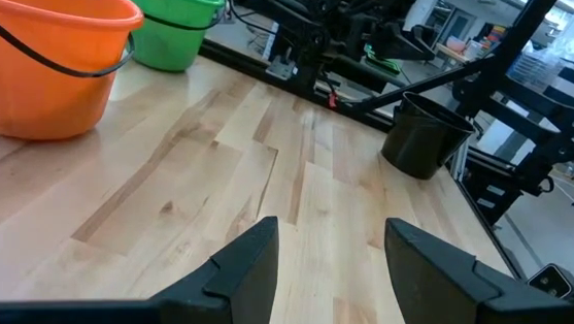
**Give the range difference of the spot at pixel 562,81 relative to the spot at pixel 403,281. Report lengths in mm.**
1940 mm

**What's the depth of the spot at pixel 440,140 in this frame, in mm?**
562 mm

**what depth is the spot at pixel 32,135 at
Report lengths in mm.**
318 mm

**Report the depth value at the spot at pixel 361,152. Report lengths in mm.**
614 mm

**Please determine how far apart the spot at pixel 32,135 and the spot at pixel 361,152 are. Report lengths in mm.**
476 mm

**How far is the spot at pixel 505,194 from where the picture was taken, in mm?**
794 mm

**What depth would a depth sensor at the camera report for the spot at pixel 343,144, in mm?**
610 mm

